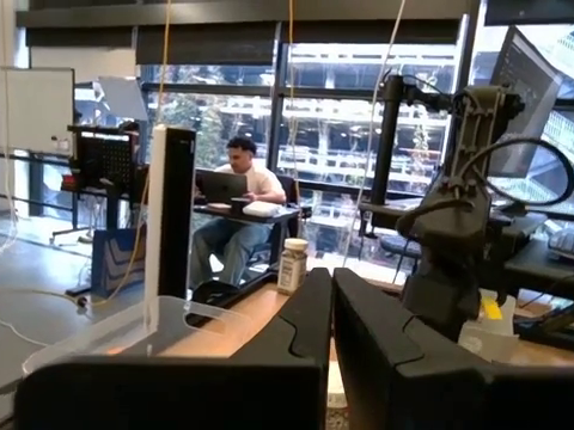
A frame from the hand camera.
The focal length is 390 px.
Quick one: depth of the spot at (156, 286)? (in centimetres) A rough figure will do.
The range from the camera to the spot at (156, 286) is 149 centimetres.
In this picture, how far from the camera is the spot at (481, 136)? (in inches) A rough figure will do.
The depth of the spot at (481, 136) is 19 inches.
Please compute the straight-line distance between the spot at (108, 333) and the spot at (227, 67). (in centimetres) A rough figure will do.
Measured point to point, the spot at (108, 333) and the spot at (227, 67) are 354 centimetres apart.
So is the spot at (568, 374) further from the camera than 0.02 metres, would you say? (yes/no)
Yes.
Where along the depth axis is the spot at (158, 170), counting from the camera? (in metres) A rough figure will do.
Seen from the camera, the spot at (158, 170) lies at a depth of 1.43 metres.
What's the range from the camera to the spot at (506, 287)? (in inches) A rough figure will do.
In camera coordinates, the spot at (506, 287) has a depth of 38 inches.
